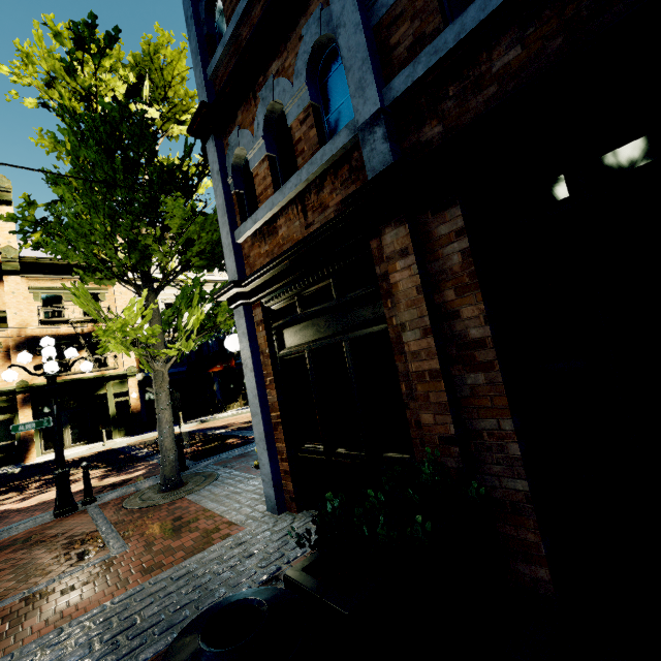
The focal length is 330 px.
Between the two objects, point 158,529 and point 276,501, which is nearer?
point 276,501

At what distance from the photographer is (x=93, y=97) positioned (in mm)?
6332

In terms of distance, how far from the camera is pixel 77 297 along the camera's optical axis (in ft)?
19.1

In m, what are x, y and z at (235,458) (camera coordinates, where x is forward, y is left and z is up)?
(8.88, 2.54, -3.43)

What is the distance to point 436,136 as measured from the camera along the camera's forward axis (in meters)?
2.69

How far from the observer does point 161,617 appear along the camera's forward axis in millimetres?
2998

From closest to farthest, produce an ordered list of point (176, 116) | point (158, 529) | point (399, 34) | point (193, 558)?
1. point (399, 34)
2. point (193, 558)
3. point (158, 529)
4. point (176, 116)

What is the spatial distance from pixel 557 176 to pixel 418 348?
1539 millimetres

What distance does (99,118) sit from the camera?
5.93m

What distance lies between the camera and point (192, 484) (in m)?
7.01

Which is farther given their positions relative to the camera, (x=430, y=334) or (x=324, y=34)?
(x=324, y=34)

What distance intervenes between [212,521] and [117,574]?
50.6 inches

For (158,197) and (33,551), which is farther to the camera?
(158,197)

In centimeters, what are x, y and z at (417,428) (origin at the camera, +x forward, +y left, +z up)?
(303, -80, -89)

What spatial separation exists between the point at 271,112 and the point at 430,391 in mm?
4149

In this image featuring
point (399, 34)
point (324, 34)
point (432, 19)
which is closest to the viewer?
point (432, 19)

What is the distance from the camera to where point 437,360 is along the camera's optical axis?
2.66 m

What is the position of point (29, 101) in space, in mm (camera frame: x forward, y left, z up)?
(6621, 6031, 4583)

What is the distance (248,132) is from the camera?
15.6 feet

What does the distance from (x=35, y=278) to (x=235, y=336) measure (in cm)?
2054

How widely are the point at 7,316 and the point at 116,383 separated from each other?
6.28m

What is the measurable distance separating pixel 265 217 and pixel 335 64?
1.89 meters

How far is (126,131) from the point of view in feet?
20.5
